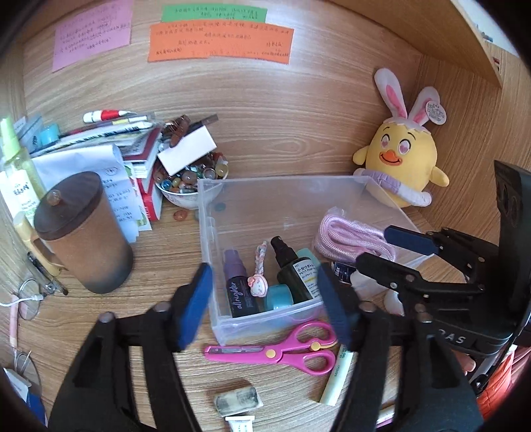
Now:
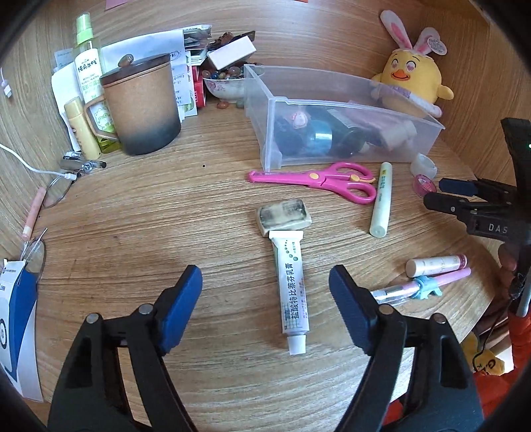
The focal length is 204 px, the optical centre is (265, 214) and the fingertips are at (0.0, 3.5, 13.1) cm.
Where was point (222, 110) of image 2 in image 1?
[180, 224]
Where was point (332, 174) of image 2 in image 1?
[290, 347]
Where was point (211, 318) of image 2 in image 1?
out of view
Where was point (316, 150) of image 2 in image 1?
[275, 315]
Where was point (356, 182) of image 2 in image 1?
[315, 352]
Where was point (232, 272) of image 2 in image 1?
out of view
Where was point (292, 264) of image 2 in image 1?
out of view
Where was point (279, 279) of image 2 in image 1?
out of view
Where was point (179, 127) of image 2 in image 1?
[131, 258]
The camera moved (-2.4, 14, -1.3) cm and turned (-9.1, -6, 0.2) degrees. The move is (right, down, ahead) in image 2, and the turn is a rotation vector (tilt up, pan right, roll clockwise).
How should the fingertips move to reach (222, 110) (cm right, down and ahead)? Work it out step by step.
Match in image 1: (180, 224)
Lens distortion: too large to triangulate
Depth by eye ≈ 29.5 cm
Right of the camera ≈ -7.0 cm
Down from the camera ≈ -16.8 cm
From the fingertips = (right, down, depth) − fingertips = (-7.0, -16.8, 29.5) − (0.0, 3.5, 13.1) = (-7.0, -20.3, 16.4) cm
Would the fingertips close on that exact spot? no
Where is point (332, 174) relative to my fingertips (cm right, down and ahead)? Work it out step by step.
Match in image 1: (290, 347)
Lens distortion: too large to triangulate
Depth by eye ≈ 19.3 cm
Right of the camera ≈ 6.7 cm
Down from the camera ≈ -4.0 cm
From the fingertips = (right, down, depth) − fingertips = (6.7, -4.0, 19.3) − (0.0, 3.5, 13.1) = (6.7, -7.5, 6.2) cm
Would the fingertips close on that exact spot? no
